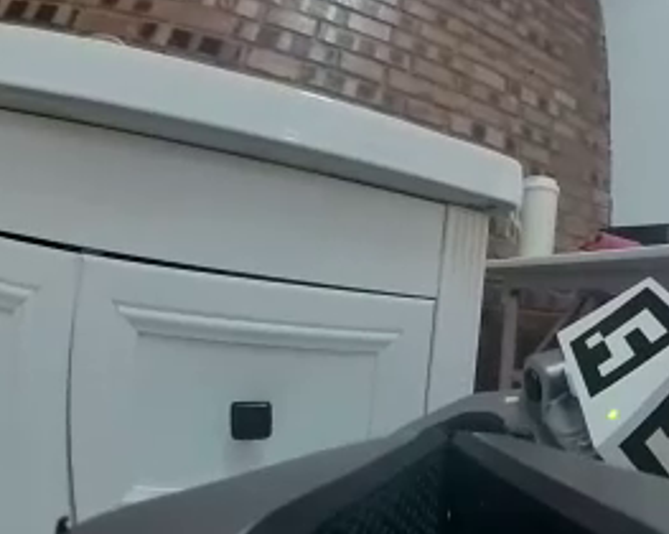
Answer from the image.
Depth of the surface at (x=311, y=29) from the viewer? I need it in mm.

887 mm.

Depth of the surface at (x=138, y=423) from the viewer? I need it in mm.

270 mm.

Depth of the surface at (x=568, y=26) from the viewer? I need it in mm.

1146 mm.

Depth of the surface at (x=110, y=326) from the viewer? I need it in mm.

272 mm.

Depth of the surface at (x=148, y=471) from the viewer? I need it in mm.

269 mm.

